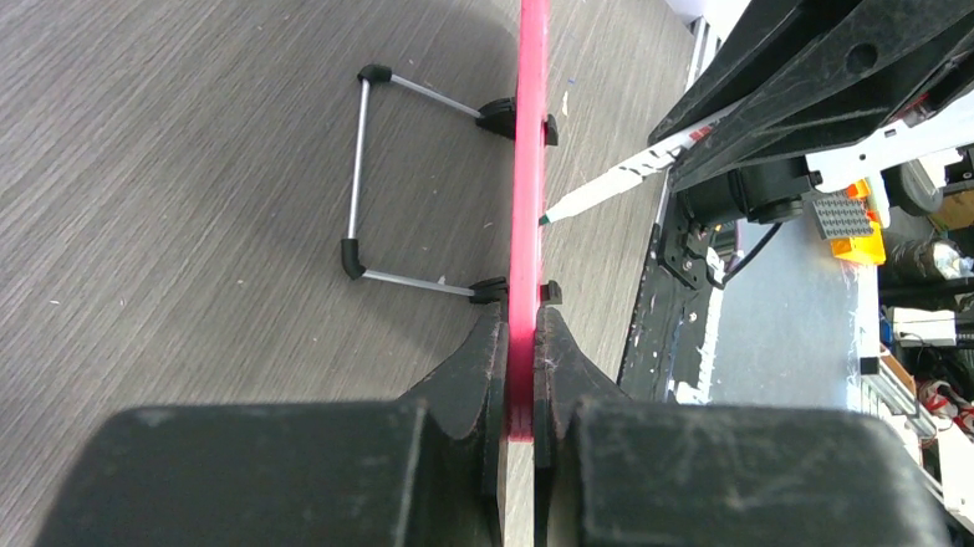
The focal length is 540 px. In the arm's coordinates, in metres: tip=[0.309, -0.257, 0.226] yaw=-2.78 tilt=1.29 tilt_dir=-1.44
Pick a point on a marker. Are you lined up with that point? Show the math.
Marker: pixel (653, 160)
Spot straight below the gripper: (293, 380)
Error right in the picture ≈ 0.060 m
Error up in the picture ≈ 0.068 m
Picture right, in the arm's axes = (cos(yaw), sin(yaw)) = (cos(-2.78), sin(-2.78)) = (-0.935, -0.354)
Picture up, in the arm's axes = (-sin(yaw), cos(yaw)) = (0.354, -0.935)
Move = error right · picture right + error up · picture up = 0.060 · (-0.935, -0.354) + 0.068 · (0.354, -0.935) = (-0.032, -0.085) m
Goal = tip + move = (0.309, -0.257) + (-0.032, -0.085) = (0.277, -0.342) m
Length of the move = √((-0.032)² + (-0.085)²) = 0.091 m
Lined up (within 0.02 m)? 0.091 ≥ 0.02, so no
